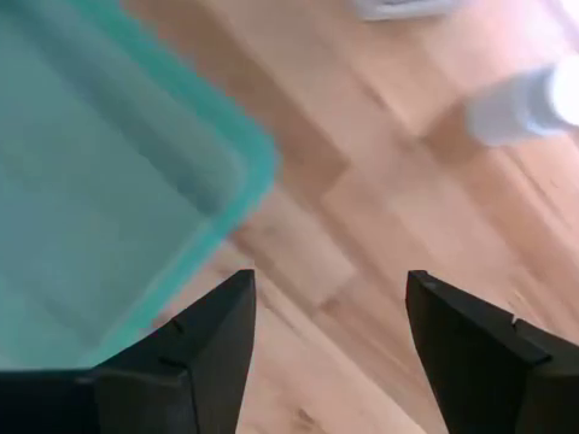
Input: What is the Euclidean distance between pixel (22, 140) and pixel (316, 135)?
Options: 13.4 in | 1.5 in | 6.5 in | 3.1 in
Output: 6.5 in
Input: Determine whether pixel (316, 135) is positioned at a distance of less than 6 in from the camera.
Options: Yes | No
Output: No
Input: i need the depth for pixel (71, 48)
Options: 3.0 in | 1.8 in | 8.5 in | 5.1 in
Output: 8.5 in
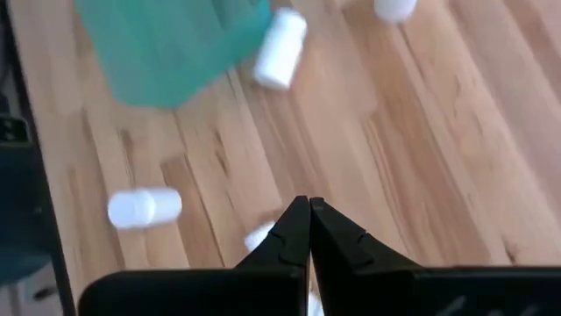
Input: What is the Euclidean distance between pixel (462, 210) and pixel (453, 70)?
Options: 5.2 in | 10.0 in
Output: 5.2 in
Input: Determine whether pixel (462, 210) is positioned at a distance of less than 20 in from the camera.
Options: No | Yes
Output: Yes
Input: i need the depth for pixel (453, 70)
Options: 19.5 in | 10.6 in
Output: 10.6 in
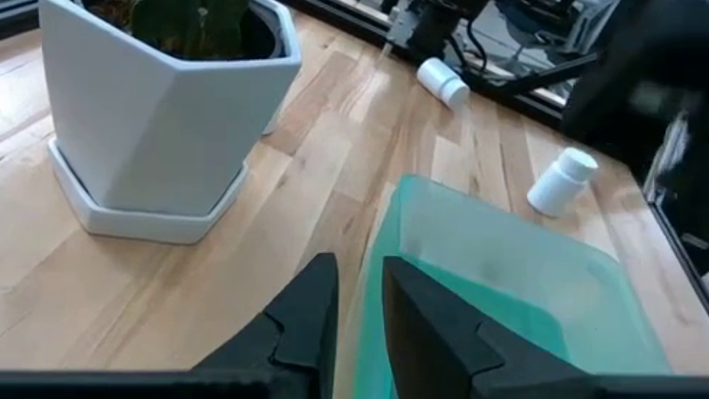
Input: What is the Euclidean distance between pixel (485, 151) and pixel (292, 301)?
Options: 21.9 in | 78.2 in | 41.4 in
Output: 21.9 in
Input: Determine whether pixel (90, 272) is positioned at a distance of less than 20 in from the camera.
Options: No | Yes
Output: Yes
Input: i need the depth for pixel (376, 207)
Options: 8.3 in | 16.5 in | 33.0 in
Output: 16.5 in
